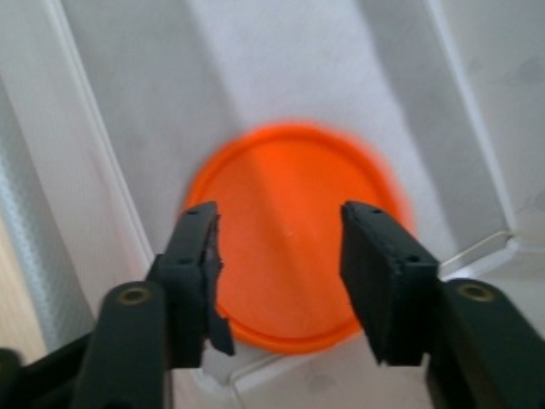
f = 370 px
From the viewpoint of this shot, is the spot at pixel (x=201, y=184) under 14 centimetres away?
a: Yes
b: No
b
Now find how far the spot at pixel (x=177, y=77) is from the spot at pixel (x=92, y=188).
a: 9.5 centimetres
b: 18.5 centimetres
a
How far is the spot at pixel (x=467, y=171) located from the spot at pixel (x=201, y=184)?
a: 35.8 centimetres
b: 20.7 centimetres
b
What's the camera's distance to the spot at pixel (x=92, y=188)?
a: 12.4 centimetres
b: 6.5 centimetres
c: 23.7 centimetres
c
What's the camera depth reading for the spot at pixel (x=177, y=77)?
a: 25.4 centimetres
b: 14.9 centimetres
a
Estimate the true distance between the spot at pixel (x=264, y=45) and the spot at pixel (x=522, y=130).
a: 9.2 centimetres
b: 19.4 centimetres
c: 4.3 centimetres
b
